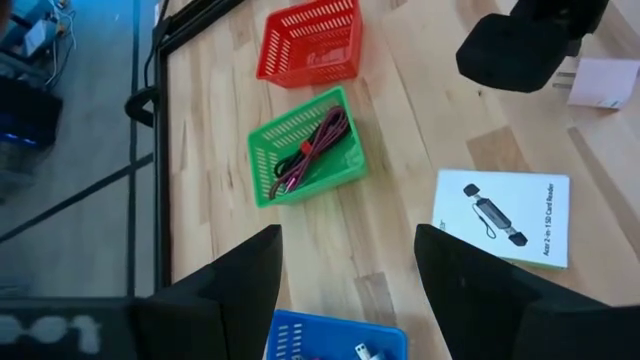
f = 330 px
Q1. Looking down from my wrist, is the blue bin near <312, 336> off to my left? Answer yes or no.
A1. yes

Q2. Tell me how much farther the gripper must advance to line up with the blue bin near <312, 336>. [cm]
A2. Approximately 20.1 cm.

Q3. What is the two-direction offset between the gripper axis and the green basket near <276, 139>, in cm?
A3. Move the gripper 7.8 cm to the left and 4.4 cm down.

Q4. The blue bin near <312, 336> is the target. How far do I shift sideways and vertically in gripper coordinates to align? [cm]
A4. The sideways and vertical offset from the gripper's axis to the blue bin near <312, 336> is 2.3 cm to the left and 24.5 cm down.

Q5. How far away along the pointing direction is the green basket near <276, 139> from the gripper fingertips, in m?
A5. 0.363 m from the fingertips.

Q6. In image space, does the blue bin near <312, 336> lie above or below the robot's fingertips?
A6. The blue bin near <312, 336> appears below the robot's fingertips in the picture.

